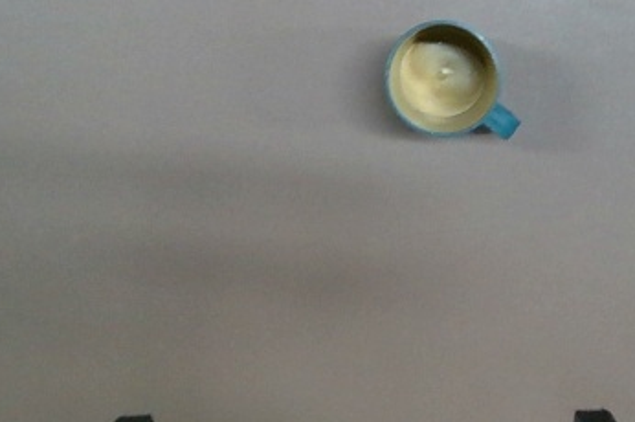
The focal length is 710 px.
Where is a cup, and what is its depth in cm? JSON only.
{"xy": [441, 65], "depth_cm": 59.5}
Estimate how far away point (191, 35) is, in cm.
60.1
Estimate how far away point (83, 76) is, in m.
0.611
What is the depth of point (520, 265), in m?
0.623
